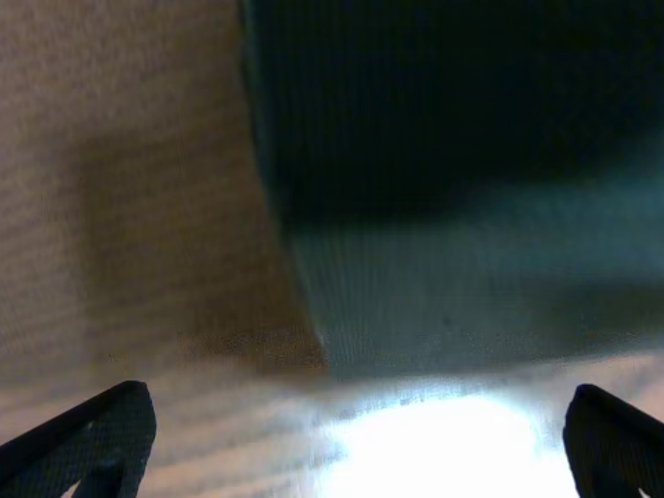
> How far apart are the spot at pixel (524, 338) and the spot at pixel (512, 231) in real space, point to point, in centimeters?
Roughly 2.8 centimeters.
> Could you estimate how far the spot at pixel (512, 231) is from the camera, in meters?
Estimated at 0.109 meters.
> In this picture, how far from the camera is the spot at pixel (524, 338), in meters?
Its depth is about 0.113 meters.
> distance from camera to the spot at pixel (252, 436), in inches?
Its depth is about 4.6 inches.
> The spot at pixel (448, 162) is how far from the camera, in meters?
It's roughly 0.108 meters from the lens.
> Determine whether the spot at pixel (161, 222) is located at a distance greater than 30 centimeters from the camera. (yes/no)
No
